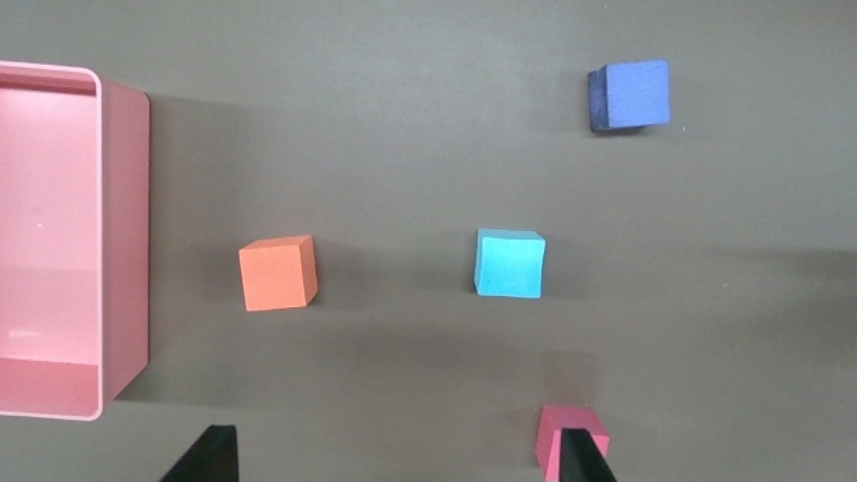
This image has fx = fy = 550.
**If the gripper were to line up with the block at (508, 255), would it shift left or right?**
Right, as far as I can tell.

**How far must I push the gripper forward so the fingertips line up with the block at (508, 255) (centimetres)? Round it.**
The block at (508, 255): 37 centimetres.

